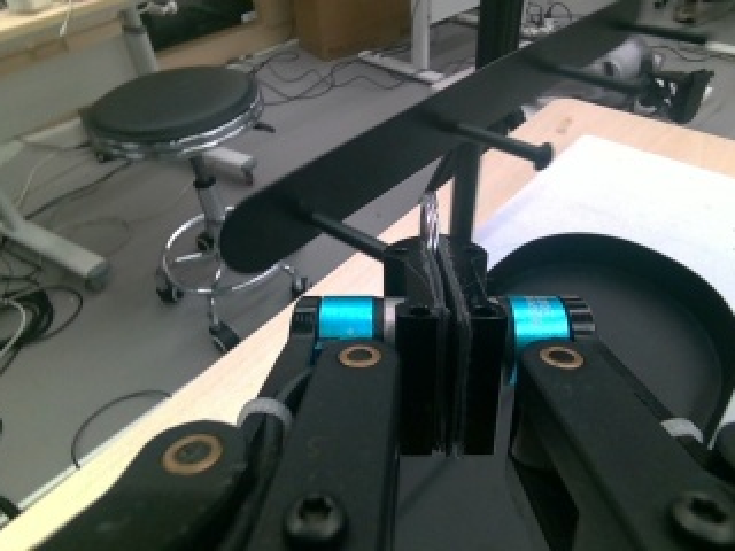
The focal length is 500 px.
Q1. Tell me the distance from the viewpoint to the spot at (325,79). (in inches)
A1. about 86.5 in

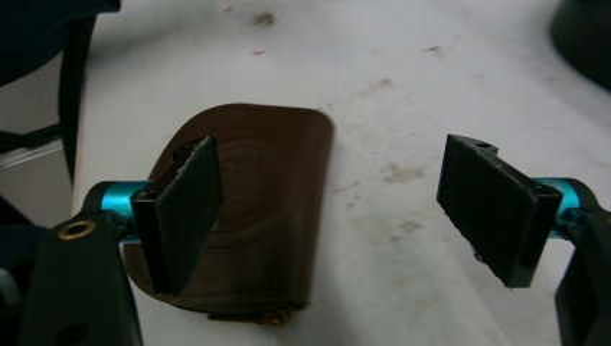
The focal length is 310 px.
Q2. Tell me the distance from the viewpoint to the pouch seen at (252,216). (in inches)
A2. about 5.5 in

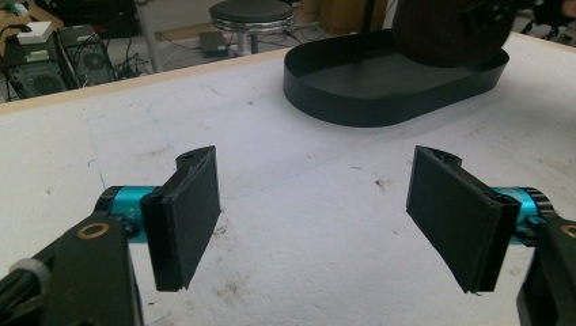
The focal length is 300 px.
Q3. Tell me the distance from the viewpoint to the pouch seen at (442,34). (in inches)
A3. about 10.4 in

